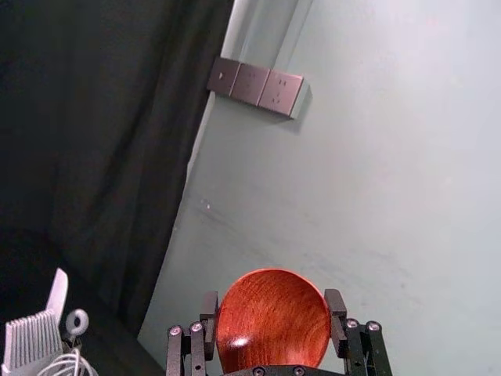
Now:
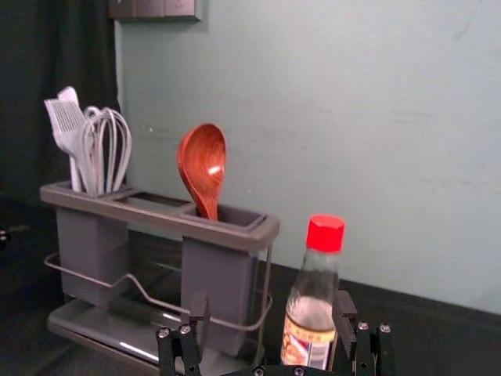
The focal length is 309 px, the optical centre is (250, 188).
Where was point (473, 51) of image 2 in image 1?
out of view
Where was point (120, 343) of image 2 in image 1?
out of view
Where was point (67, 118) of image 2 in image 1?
[30, 344]
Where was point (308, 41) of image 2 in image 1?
[411, 186]
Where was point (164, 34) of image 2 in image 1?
[253, 120]
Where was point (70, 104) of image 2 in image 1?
[45, 319]
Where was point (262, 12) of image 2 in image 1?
[366, 135]
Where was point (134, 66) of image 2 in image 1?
[214, 140]
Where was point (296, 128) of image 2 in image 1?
[363, 277]
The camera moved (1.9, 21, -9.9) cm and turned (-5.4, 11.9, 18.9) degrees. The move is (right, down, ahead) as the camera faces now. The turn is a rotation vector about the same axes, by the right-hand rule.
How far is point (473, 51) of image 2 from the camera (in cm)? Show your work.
Same point in image 1: out of view, so can't triangulate
Estimated depth ~ 63.1 cm
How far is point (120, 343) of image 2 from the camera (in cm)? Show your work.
Same point in image 1: out of view, so can't triangulate
Estimated depth ~ 30.7 cm
